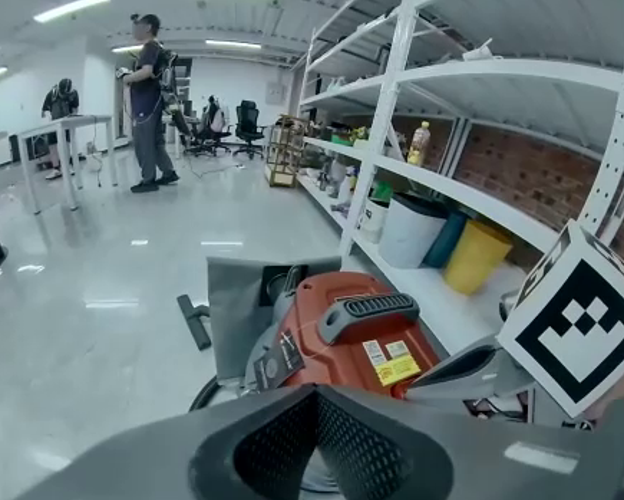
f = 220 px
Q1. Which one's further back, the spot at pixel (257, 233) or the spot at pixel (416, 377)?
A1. the spot at pixel (257, 233)

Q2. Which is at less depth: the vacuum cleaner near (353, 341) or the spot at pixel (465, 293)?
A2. the vacuum cleaner near (353, 341)

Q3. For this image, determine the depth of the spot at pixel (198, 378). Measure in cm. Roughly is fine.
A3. 51 cm

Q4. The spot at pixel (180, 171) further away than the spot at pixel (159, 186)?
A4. yes

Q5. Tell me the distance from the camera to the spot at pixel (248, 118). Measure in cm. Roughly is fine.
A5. 429 cm

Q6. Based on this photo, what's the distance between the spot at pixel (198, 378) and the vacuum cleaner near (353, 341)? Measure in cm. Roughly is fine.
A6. 54 cm

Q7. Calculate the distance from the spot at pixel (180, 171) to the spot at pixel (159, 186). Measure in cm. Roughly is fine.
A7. 73 cm

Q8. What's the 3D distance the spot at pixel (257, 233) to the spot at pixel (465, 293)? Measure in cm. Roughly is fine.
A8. 118 cm

